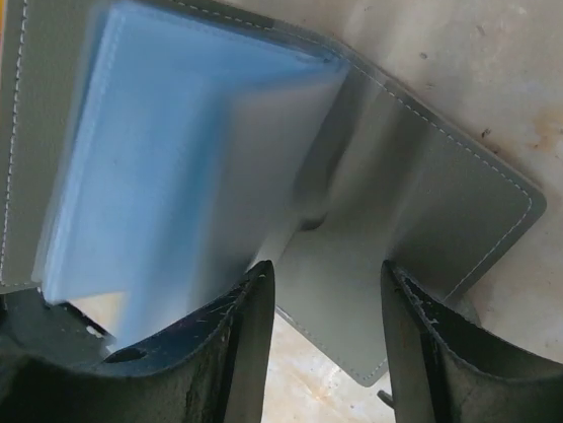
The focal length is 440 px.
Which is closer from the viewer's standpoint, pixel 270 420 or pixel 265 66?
pixel 265 66

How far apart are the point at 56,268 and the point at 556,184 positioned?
0.142 m

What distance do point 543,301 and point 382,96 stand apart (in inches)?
3.18

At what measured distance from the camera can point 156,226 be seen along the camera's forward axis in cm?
12.0

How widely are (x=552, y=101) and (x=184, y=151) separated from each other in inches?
3.77

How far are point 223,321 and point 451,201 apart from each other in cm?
7.7

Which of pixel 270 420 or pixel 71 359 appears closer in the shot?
pixel 270 420

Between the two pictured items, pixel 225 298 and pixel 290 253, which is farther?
pixel 290 253

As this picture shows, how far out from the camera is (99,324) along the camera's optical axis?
0.894ft

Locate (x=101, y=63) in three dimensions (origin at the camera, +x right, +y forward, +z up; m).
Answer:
(-0.038, 0.099, 0.032)

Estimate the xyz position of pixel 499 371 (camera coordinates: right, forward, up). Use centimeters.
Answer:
(3.2, 6.0, -2.3)

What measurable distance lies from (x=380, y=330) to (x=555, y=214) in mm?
76

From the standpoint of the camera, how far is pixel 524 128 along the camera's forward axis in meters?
0.113

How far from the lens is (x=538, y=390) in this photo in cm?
3.9

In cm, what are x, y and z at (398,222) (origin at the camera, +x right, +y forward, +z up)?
(3.9, 14.0, -0.4)

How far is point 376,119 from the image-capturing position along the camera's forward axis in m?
0.133

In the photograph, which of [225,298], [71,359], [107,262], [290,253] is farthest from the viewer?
[71,359]

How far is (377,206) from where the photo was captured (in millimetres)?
143

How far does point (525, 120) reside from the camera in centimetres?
11.2

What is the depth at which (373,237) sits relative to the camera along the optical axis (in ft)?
0.485

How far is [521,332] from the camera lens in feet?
0.437

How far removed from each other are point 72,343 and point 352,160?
0.775ft

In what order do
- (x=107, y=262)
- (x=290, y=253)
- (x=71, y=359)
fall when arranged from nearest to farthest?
(x=107, y=262), (x=290, y=253), (x=71, y=359)
